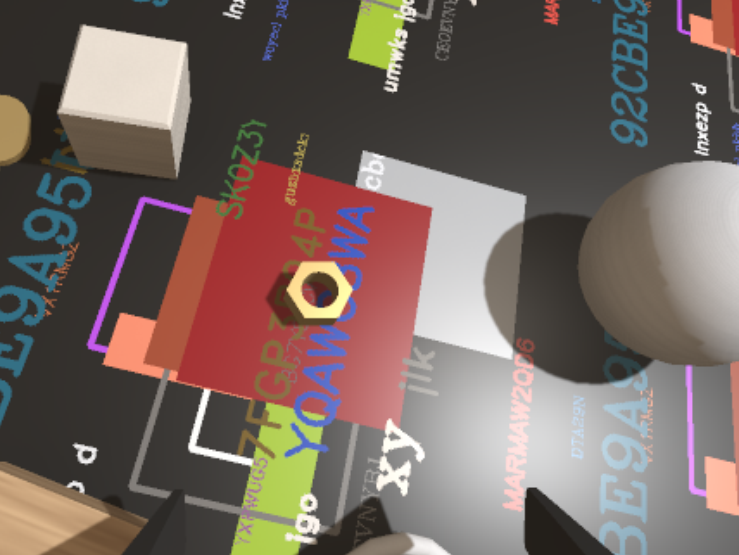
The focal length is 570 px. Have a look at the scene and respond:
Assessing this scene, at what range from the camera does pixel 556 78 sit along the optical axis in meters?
0.257

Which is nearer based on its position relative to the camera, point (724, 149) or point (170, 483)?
point (170, 483)

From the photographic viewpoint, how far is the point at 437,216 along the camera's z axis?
0.219 meters

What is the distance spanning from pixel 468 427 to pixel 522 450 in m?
0.020

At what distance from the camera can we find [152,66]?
0.565 ft

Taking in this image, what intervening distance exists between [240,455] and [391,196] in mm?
108

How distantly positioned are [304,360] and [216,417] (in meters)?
0.034

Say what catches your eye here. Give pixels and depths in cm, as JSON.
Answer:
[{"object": "block", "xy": [19, 536], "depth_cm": 13.1}, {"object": "ball", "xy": [701, 263], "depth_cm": 16.7}, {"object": "nut", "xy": [325, 279], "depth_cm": 19.4}]

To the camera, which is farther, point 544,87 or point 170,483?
point 544,87

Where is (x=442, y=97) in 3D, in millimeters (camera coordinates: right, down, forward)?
(29, -74, 239)

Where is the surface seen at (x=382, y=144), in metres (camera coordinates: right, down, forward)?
(0.005, -0.052, 0.224)

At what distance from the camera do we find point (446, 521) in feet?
0.600

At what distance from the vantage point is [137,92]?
6.61 inches

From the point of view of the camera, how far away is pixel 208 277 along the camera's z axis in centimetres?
18.9

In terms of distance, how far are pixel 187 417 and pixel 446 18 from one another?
0.198 m

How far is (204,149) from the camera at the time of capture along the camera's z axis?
20.4cm

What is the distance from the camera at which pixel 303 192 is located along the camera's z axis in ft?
0.683
